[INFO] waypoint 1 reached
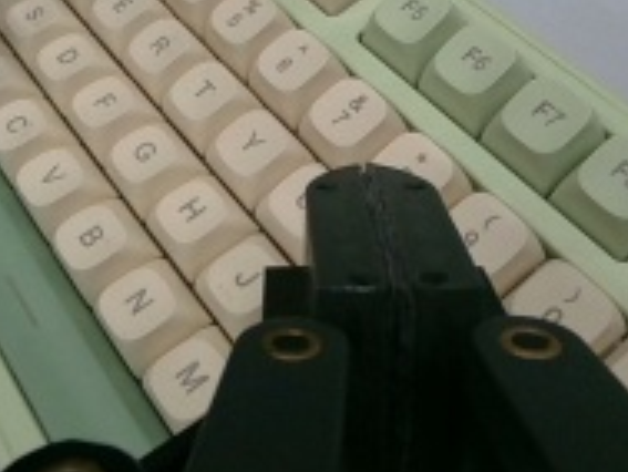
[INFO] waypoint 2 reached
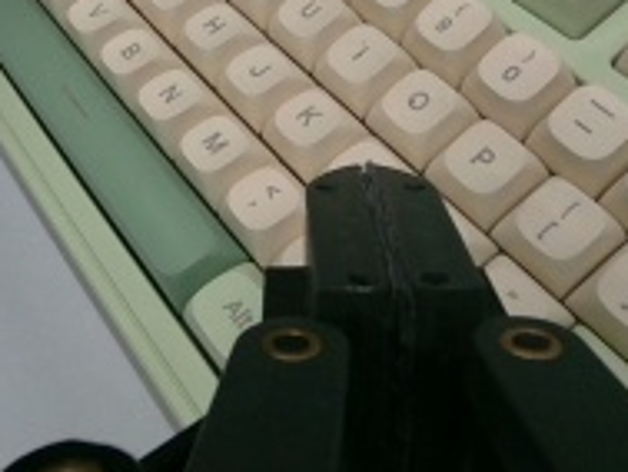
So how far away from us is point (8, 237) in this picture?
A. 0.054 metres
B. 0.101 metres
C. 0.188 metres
C.
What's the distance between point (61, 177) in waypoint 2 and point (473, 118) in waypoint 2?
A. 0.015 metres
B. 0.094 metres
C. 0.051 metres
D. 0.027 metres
B.
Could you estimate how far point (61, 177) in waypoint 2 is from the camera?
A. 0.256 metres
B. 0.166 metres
B.
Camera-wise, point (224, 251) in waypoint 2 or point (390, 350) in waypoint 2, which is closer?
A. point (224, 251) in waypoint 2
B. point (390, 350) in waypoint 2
B.
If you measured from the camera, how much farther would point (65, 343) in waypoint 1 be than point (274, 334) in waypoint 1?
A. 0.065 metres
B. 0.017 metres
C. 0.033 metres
A.
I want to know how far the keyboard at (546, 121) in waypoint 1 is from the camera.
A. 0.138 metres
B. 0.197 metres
A.
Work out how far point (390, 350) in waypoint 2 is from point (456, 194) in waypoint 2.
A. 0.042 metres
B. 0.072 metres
B.
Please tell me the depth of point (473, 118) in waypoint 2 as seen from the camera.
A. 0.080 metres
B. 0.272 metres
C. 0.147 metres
C.
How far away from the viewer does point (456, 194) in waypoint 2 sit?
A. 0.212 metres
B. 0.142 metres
B.
